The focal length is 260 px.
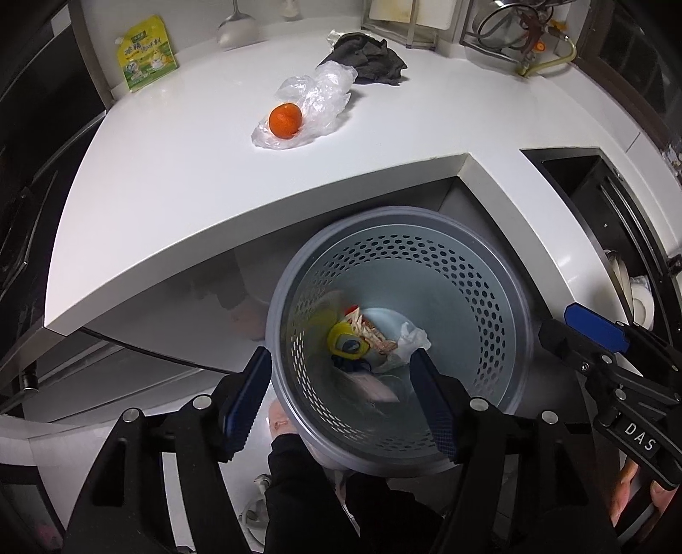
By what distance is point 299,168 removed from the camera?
19.7 cm

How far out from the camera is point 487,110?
0.27 m

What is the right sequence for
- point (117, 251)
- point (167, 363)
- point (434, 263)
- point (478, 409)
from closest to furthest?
1. point (478, 409)
2. point (117, 251)
3. point (434, 263)
4. point (167, 363)

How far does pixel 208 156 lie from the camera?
0.20 meters

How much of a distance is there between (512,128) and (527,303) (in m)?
0.25

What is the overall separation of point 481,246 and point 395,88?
0.23 metres

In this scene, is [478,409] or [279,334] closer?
[478,409]

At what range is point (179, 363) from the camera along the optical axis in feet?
1.49

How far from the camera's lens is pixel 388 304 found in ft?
1.44

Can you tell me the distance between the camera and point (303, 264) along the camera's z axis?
0.791ft

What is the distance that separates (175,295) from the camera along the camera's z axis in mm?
252

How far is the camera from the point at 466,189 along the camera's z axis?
274mm

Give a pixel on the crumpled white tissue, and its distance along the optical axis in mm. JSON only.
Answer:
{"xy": [411, 340], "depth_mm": 445}

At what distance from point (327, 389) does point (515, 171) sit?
0.39 meters

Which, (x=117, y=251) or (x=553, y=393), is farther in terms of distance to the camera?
(x=553, y=393)

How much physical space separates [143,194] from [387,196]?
0.819ft

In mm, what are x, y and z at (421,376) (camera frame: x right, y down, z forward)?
(33, 37, 98)

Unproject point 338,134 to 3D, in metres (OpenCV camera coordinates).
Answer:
(-0.003, -0.141, 0.216)
